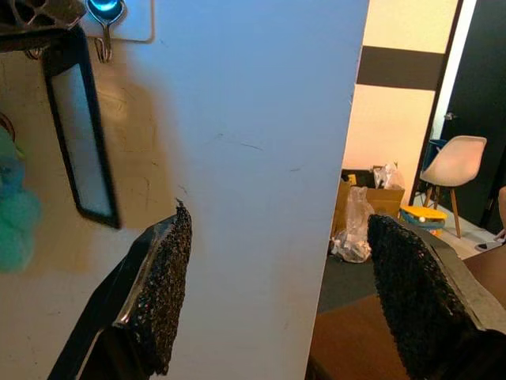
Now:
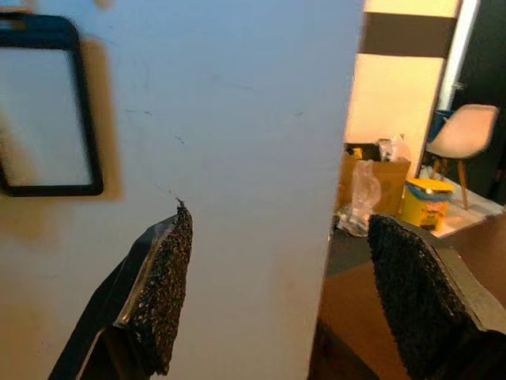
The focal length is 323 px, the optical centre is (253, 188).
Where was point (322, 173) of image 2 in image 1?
[316, 223]
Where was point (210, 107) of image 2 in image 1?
[213, 161]
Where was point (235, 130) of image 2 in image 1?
[235, 182]
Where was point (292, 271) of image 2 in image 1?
[286, 313]
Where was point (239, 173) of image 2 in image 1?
[237, 222]
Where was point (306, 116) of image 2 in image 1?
[301, 171]
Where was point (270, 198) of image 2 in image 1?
[266, 245]
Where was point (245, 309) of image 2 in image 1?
[239, 350]
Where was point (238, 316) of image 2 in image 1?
[231, 356]
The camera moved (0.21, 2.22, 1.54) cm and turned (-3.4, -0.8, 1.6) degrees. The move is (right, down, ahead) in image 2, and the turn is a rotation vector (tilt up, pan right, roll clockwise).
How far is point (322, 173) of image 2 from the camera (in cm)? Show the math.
Match in image 1: (316, 223)
Lens distortion: small
Corrected for the turn = (316, 223) rotated by (3.4, 0.8, -1.6) degrees = (321, 202)
Shift in y = 202 − 173 = 29 px
Pixels from centre = 202 − 188 = 14 px
Depth = (focal length × move down − pixels from centre × move ahead) ÷ shift = (323 × 2.22 − 14 × 1.54) ÷ 29 = (717.06 − 21.56) ÷ 29 = 695.5 ÷ 29 = 24.0 cm
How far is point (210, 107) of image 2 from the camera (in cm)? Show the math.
Match in image 1: (213, 161)
Lens distortion: small
Corrected for the turn = (213, 161) rotated by (3.4, 0.8, -1.6) degrees = (216, 143)
Shift in y = 143 − 107 = 36 px
Pixels from centre = 143 − 188 = -45 px
Depth = (focal length × move down − pixels from centre × move ahead) ÷ shift = (323 × 2.22 − (-45) × 1.54) ÷ 36 = (717.06 − (-69.3)) ÷ 36 = 786.36 ÷ 36 = 21.8 cm
